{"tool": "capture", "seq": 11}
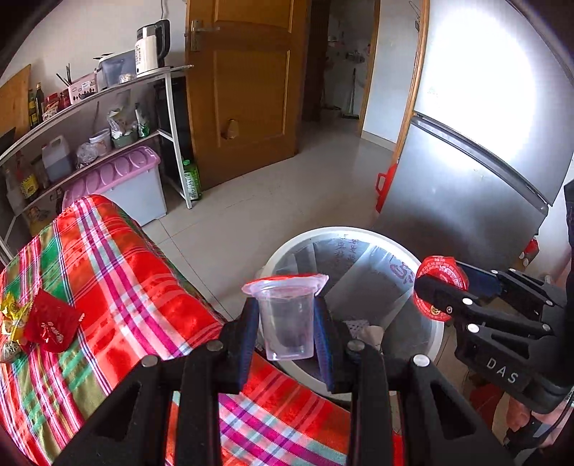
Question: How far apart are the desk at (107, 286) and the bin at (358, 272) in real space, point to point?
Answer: Approximately 35 cm.

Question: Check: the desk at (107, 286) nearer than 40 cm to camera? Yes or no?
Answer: Yes.

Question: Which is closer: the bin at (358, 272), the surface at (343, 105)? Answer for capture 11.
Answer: The bin at (358, 272) is nearer.

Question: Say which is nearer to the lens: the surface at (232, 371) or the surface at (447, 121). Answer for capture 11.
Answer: Should be the surface at (232, 371).

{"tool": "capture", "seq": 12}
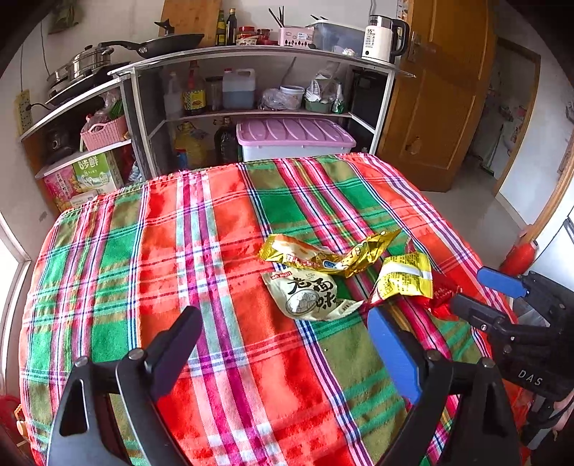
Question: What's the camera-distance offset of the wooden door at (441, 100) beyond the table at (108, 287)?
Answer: Around 62 cm, I think.

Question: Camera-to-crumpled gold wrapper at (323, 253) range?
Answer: Somewhere near 20 cm.

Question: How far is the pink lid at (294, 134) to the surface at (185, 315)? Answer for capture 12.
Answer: I get 95 cm.

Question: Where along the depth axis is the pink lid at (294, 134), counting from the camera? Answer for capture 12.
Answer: 88 cm or so.

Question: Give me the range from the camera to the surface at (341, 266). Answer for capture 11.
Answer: Depth: 36 cm.

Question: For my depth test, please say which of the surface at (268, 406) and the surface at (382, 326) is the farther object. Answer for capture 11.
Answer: Looks like the surface at (382, 326).

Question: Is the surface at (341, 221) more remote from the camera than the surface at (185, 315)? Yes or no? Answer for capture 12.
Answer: Yes.

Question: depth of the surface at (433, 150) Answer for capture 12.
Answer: Maybe 104 cm.

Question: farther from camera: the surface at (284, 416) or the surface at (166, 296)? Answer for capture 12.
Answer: That's the surface at (166, 296).

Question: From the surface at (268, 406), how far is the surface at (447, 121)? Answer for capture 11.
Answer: approx 65 cm

